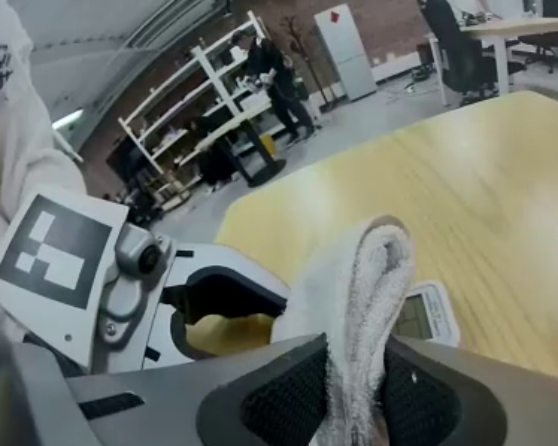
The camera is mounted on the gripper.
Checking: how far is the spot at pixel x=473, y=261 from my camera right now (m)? 0.124 m
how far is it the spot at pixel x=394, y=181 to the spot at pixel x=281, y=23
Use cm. 435.0 cm
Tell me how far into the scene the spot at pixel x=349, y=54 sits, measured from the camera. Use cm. 295.9 cm
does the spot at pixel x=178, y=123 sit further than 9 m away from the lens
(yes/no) no
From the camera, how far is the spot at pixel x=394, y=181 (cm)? 23.8 cm
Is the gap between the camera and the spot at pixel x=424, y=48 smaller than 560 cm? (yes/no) yes
